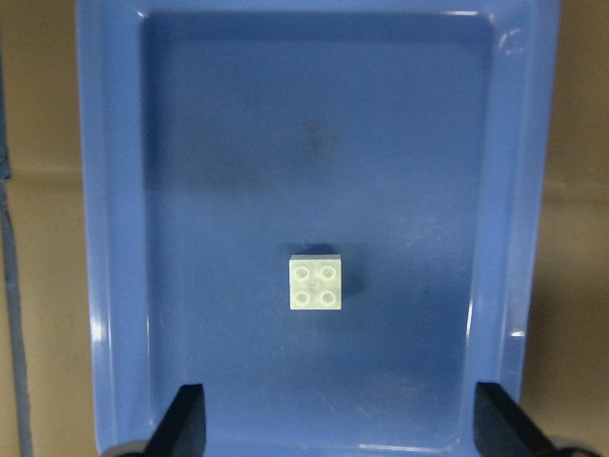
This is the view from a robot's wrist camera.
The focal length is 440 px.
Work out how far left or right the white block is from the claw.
0.9 cm left
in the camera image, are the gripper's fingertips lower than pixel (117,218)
Yes
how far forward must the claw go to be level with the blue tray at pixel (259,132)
12.9 cm
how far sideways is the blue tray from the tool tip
4.3 cm left
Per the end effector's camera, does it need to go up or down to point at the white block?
Up
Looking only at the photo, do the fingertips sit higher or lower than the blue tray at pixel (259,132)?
Lower
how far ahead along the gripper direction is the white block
10.8 cm
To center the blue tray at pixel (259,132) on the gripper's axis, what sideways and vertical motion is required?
4.3 cm left, 10.5 cm up
